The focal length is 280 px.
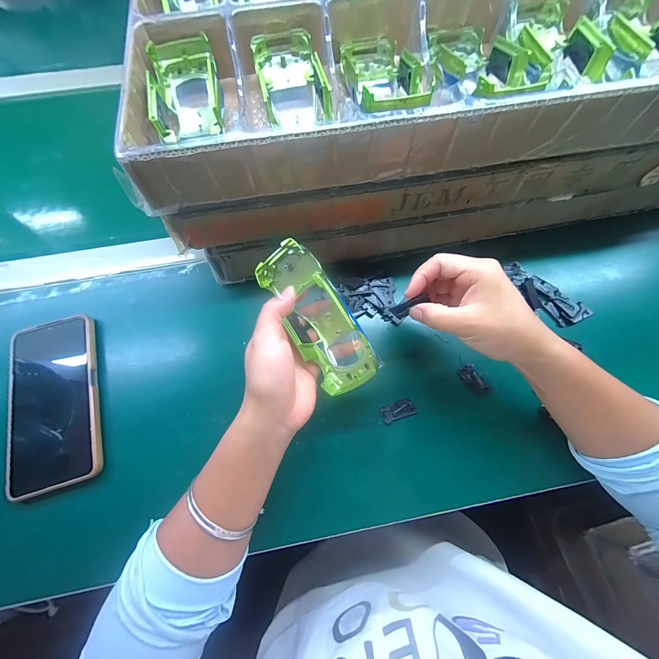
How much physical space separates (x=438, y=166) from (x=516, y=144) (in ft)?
0.207

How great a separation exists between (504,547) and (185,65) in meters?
0.808

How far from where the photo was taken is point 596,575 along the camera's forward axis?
0.344m

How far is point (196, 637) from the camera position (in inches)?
7.56

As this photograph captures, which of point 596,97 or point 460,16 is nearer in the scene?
point 596,97

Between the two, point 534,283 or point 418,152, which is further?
point 534,283

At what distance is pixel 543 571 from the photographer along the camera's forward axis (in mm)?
432

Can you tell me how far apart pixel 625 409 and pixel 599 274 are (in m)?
0.204

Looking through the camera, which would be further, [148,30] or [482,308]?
[148,30]

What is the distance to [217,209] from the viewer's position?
0.774 feet

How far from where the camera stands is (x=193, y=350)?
308mm

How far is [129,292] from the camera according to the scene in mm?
316

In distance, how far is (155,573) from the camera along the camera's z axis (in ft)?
0.621

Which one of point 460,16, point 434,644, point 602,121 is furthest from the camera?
point 460,16

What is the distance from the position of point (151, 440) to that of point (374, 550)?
0.304 meters

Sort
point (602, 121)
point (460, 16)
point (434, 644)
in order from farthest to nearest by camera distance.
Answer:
point (460, 16), point (602, 121), point (434, 644)

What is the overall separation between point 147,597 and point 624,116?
487 mm

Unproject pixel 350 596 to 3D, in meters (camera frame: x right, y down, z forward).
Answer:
(0.020, 0.248, 0.262)

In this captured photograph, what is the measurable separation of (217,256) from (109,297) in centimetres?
14.1

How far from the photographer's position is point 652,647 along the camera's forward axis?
0.963ft

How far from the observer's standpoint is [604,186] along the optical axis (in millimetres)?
292

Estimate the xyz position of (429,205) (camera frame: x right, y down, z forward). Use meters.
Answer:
(0.096, -0.121, 0.272)

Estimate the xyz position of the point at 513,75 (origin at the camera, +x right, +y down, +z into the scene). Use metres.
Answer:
(0.152, -0.211, 0.232)
